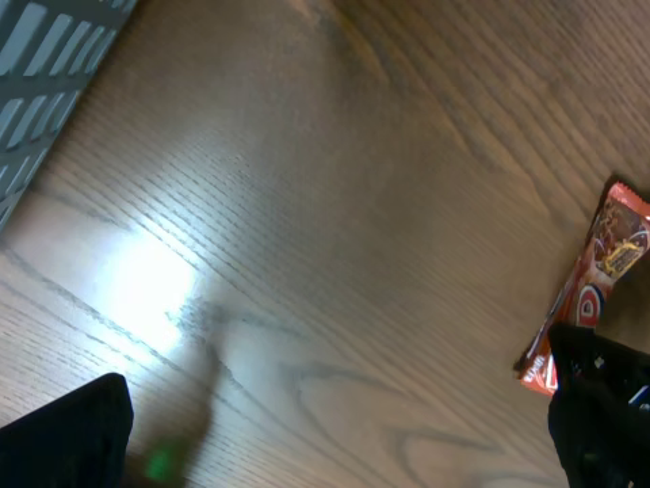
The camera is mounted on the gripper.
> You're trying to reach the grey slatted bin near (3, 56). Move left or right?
left
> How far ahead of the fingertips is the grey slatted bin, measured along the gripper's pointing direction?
approximately 9.2 centimetres
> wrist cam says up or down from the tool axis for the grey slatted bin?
up
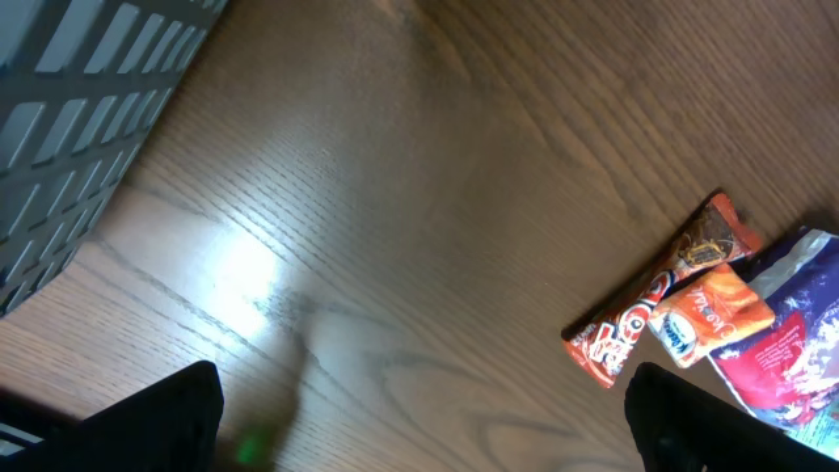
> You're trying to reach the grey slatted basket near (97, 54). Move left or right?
left
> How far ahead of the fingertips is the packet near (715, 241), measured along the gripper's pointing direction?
approximately 21.9 centimetres
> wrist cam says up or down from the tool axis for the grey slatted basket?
up
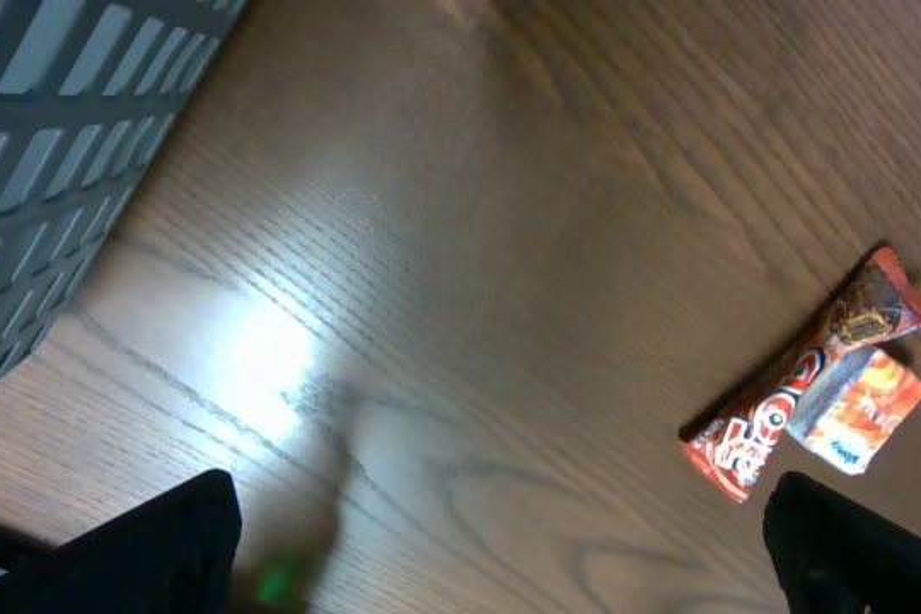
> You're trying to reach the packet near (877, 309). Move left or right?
right
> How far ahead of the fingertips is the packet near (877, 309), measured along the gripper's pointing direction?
approximately 21.9 centimetres
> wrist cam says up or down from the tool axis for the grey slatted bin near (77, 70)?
up
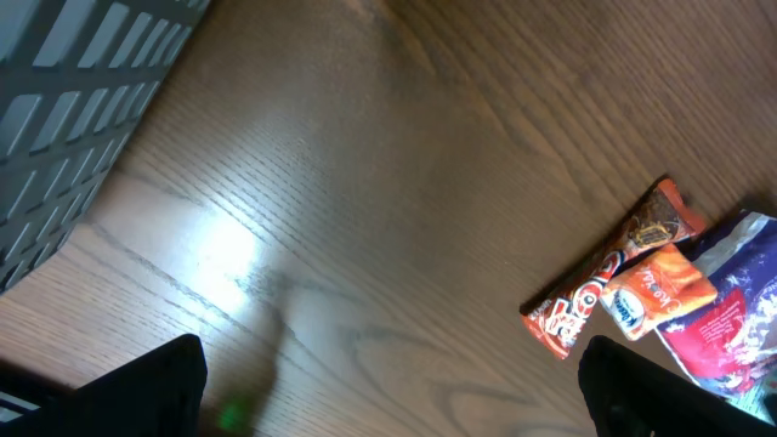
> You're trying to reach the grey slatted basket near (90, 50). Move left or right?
left
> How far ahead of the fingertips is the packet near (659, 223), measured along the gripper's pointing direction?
approximately 21.9 centimetres
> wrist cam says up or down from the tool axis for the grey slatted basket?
up
